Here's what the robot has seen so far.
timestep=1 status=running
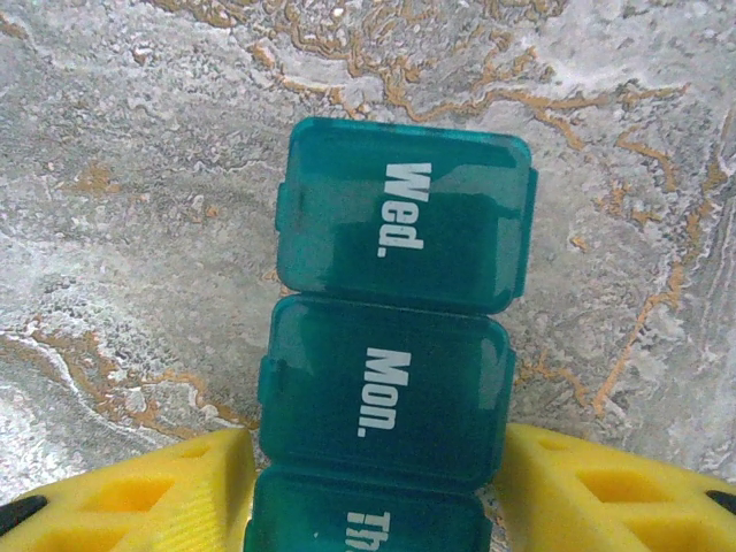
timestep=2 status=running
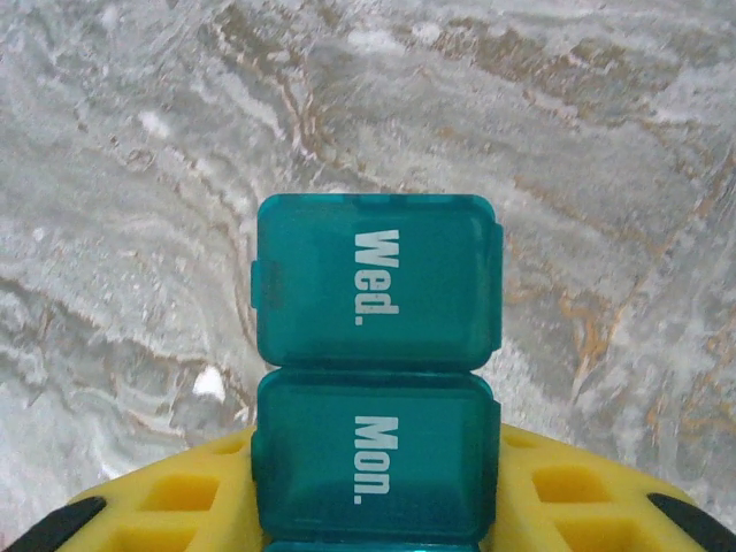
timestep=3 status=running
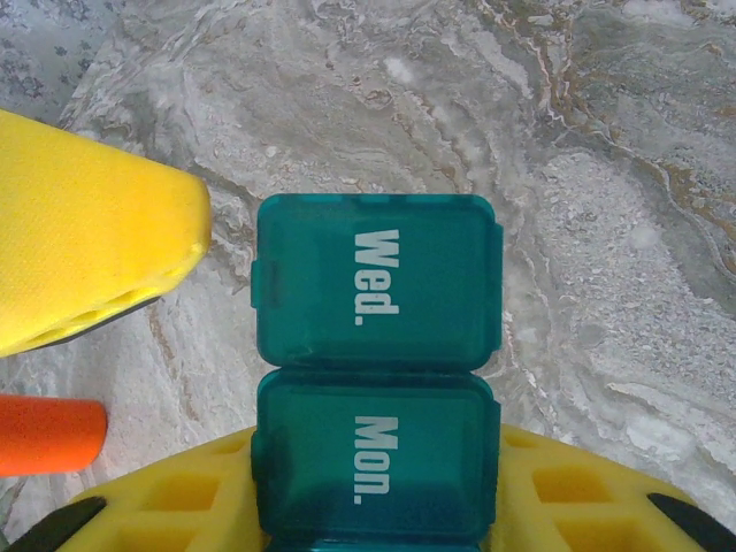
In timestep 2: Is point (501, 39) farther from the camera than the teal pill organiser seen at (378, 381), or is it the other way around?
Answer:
Point (501, 39) is the farther one.
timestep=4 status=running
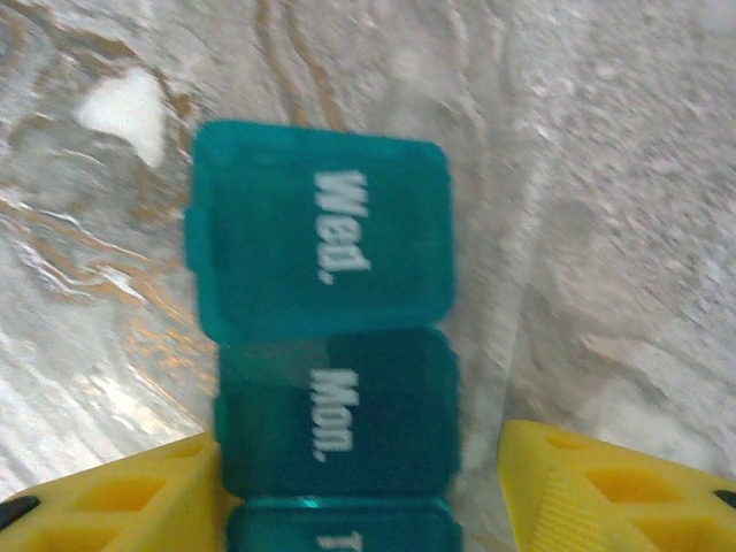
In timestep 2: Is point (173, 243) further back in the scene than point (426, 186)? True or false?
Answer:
True
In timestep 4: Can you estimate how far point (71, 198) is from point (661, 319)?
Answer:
Around 0.130 m, point to point.
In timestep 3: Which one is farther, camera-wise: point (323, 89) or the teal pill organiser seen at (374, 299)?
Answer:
Point (323, 89) is the more distant one.
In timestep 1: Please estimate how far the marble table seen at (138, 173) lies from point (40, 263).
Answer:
roughly 0.031 m
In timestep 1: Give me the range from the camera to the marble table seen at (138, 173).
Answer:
Estimated at 0.098 m.
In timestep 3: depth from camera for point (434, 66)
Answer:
Roughly 0.309 m.
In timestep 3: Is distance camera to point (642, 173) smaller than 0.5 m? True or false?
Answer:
True
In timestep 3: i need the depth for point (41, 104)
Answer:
Around 0.568 m.
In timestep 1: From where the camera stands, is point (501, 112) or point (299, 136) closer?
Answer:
I'd say point (299, 136).
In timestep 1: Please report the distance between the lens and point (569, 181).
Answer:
Maybe 0.092 m.
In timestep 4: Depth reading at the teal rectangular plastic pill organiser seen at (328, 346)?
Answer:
Maybe 0.070 m.
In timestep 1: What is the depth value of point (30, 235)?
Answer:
Somewhere near 0.100 m.
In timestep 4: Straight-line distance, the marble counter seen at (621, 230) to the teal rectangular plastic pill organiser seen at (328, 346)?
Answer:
Best guess: 0.066 m.
